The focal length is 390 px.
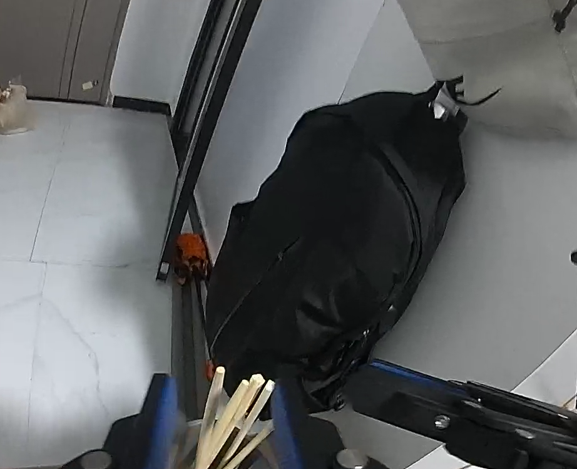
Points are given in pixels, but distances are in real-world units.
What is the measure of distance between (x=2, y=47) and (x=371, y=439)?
2441 mm

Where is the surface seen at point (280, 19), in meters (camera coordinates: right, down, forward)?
(0.001, -0.586, 0.938)

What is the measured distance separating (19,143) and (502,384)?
5.944 ft

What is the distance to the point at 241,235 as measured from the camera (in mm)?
553

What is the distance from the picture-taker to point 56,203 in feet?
3.813

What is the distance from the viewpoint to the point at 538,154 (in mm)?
332

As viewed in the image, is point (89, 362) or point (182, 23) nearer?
point (89, 362)

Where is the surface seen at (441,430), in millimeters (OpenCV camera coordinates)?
(58, 66, 117)

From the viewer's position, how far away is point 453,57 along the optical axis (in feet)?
0.888

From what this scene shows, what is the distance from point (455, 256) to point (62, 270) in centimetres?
97.7

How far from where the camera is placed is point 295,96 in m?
0.837

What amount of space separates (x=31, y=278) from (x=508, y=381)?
106.6cm

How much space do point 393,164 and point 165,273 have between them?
0.824m

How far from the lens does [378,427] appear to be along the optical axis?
1.558 feet

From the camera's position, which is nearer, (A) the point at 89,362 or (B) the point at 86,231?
(A) the point at 89,362

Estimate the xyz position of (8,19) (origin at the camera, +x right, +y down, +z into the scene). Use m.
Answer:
(-1.440, -1.292, 1.483)

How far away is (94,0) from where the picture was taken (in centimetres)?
164.3

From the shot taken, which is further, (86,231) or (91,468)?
(86,231)

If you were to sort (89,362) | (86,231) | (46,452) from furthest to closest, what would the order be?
1. (86,231)
2. (89,362)
3. (46,452)

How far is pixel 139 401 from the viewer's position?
2.452ft

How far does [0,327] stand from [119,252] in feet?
1.483

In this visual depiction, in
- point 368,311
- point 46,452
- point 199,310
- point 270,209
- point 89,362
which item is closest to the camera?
point 368,311

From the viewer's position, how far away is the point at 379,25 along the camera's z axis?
0.576 m
